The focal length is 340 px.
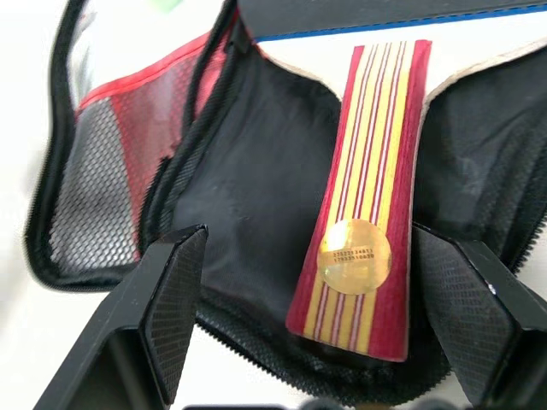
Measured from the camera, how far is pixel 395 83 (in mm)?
106

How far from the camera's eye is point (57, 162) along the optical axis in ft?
0.647

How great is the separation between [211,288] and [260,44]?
4.22 inches

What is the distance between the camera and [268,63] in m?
0.146

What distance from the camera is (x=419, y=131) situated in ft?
0.341

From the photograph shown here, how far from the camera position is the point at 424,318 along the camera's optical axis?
0.292 ft

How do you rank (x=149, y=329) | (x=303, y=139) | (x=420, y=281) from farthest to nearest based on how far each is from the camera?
(x=303, y=139)
(x=420, y=281)
(x=149, y=329)

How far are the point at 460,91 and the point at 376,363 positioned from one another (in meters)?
0.089

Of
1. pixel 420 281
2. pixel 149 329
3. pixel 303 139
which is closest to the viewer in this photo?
pixel 149 329

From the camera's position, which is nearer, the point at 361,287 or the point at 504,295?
the point at 504,295

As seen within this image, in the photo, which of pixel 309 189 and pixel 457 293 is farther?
pixel 309 189

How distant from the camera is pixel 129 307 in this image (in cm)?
6.4

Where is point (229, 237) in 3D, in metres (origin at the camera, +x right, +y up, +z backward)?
(-0.014, -0.012, -0.121)

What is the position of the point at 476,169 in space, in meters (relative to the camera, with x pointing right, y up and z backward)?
(0.060, 0.010, -0.097)

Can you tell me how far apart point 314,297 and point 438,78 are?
0.261 ft

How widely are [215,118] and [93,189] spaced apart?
8.3cm

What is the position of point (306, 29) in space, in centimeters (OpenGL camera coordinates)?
(1.6, 7.3, -13.9)

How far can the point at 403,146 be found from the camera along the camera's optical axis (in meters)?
0.104

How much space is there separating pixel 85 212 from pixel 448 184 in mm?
170

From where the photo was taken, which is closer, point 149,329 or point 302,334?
point 149,329

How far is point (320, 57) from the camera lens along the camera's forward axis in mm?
130

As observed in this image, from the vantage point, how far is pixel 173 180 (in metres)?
0.148
